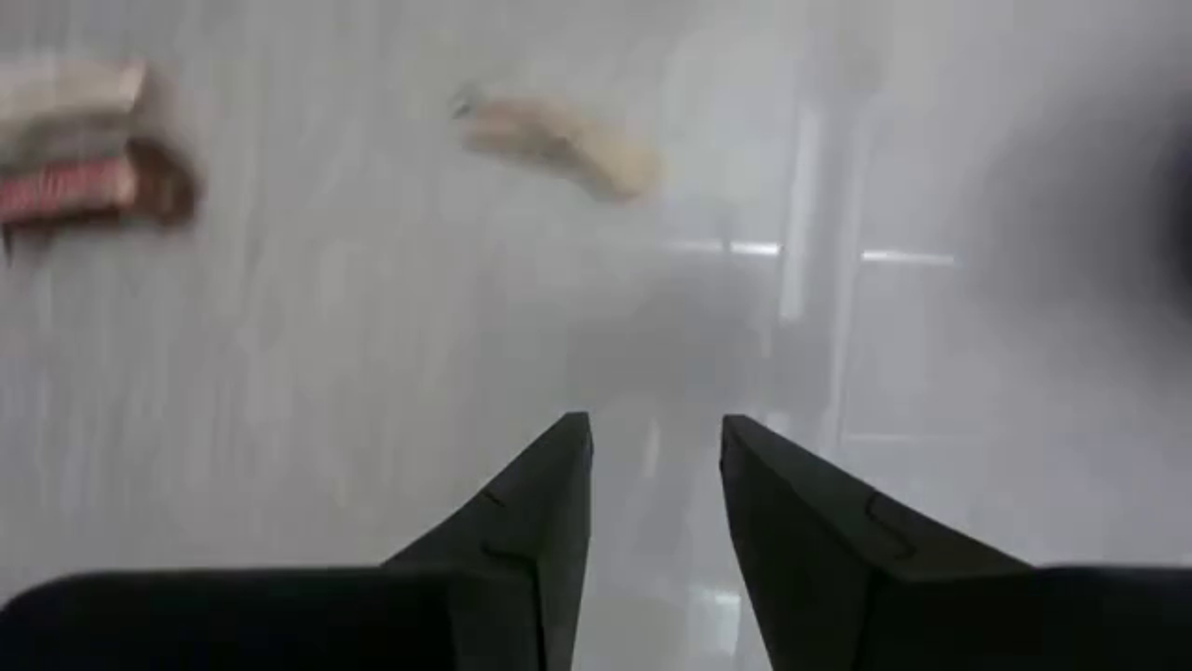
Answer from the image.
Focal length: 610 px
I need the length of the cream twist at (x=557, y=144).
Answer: about 9 cm
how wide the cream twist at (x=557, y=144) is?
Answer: about 2 cm
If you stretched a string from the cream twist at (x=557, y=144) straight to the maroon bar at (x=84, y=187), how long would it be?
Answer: about 19 cm
